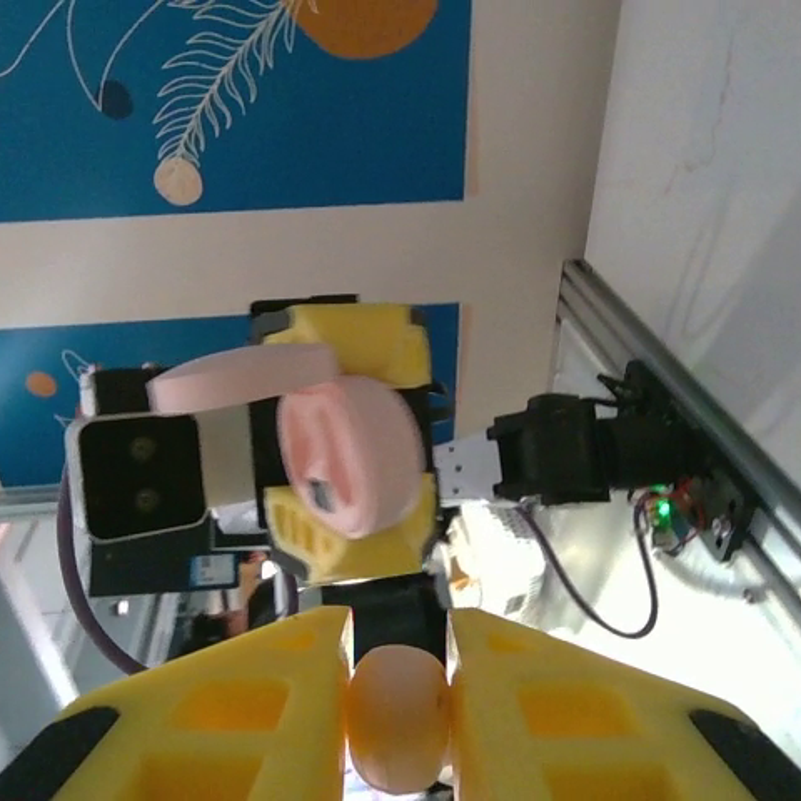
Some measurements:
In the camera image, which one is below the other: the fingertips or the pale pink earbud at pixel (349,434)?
The fingertips.
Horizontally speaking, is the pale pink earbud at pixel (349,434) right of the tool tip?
Nope.
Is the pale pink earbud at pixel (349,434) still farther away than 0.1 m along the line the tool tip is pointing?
Nope.
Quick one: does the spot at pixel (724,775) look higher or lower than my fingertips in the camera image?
Lower.
